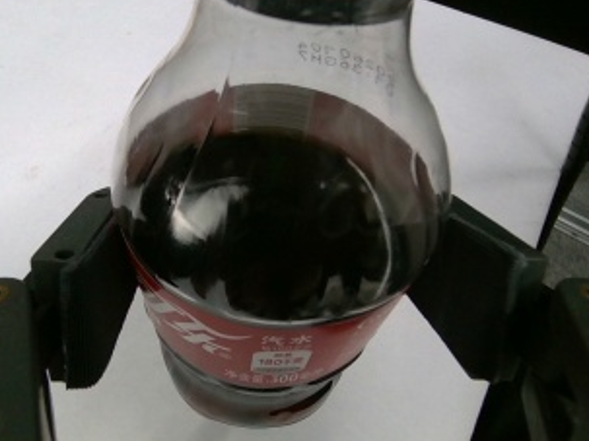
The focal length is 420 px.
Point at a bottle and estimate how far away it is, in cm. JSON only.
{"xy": [280, 187], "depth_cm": 6.6}
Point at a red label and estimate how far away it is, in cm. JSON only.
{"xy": [255, 356], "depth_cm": 8.0}
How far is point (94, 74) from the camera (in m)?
0.323
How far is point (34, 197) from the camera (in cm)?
25.4
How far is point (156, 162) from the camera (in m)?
0.073
